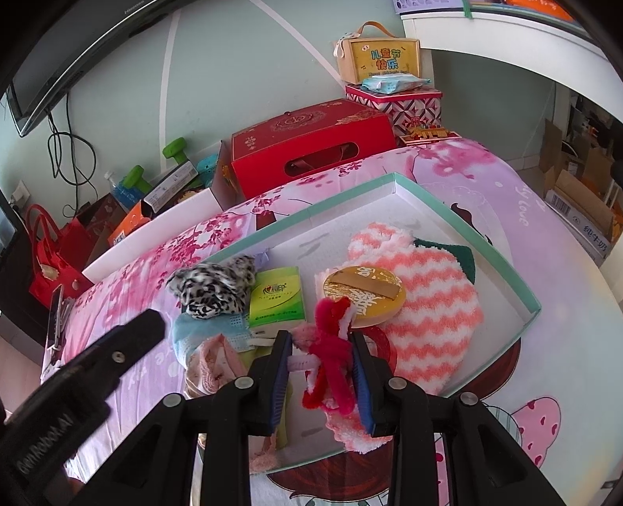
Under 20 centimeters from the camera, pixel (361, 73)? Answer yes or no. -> no
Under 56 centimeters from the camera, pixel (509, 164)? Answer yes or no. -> no
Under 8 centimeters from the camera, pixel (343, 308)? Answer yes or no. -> no
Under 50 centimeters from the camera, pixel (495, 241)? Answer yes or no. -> yes
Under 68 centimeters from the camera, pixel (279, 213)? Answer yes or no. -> yes
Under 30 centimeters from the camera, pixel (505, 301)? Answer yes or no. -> yes
